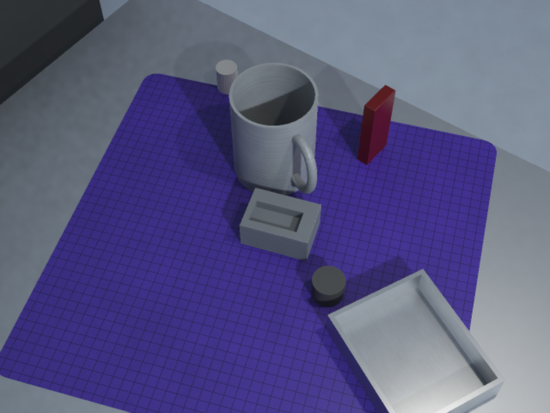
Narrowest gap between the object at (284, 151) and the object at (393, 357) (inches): 4.8
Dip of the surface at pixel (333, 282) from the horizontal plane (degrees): 0
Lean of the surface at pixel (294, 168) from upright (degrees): 0
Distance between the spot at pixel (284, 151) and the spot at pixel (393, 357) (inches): 8.8
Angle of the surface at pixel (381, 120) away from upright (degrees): 0
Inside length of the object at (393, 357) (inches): 4.7
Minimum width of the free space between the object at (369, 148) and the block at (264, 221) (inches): 3.7
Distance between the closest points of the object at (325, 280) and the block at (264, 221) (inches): 1.0
